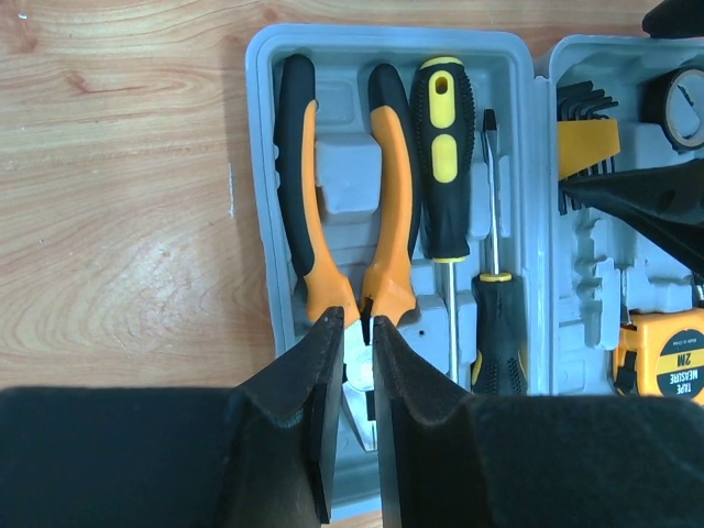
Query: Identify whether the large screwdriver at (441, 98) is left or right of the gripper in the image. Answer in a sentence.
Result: With respect to the fingers, the large screwdriver at (441, 98) is located on the right.
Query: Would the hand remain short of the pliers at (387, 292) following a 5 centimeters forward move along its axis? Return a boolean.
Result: False
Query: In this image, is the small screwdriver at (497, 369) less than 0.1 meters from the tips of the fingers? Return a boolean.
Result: True
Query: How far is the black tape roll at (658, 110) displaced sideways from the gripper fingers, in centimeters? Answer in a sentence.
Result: Laterally, the black tape roll at (658, 110) lies away from the gripper tips by 14.8 centimeters to the right.
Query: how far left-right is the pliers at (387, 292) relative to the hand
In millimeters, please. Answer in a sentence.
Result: The lateral offset of the pliers at (387, 292) from the gripper fingertips is 12 millimeters to the right.
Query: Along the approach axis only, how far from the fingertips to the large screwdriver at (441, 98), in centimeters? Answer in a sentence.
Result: The axial distance from the jaws to the large screwdriver at (441, 98) is 7.9 centimeters.
